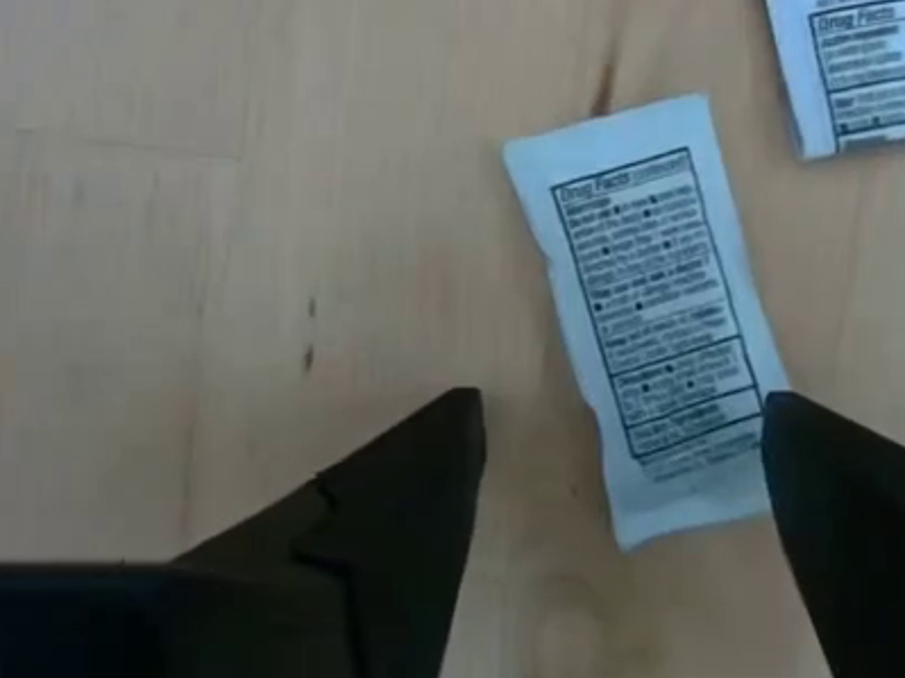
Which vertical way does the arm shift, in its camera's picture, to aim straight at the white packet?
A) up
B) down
A) up
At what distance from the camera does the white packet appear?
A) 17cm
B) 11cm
B) 11cm
